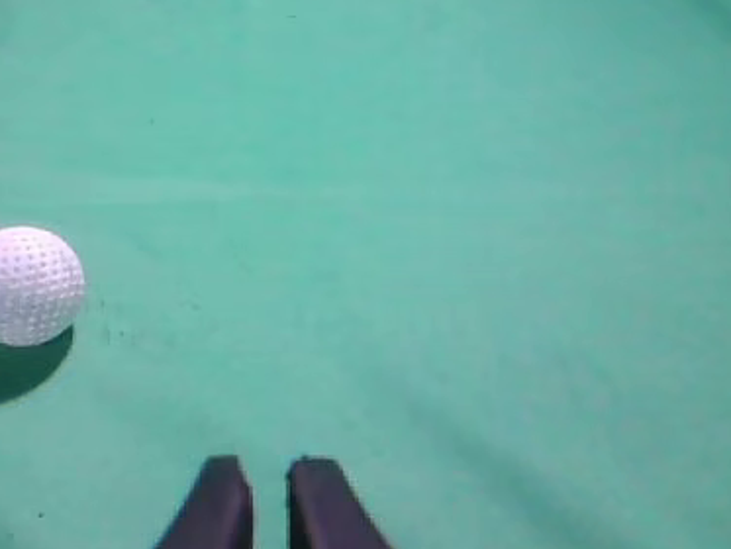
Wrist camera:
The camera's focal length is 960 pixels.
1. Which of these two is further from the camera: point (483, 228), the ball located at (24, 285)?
point (483, 228)
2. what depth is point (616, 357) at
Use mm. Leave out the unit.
318
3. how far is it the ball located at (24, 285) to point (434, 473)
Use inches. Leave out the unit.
5.4
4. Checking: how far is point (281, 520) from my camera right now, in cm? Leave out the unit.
26.9
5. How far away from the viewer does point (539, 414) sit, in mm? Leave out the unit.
300
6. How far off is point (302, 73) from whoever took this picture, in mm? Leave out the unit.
459
